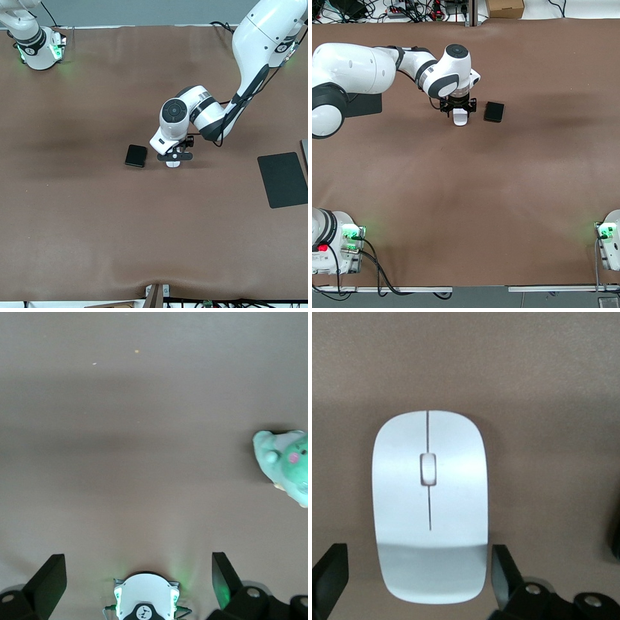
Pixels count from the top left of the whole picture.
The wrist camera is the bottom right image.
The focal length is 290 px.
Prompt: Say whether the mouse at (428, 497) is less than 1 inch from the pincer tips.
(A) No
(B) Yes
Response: A

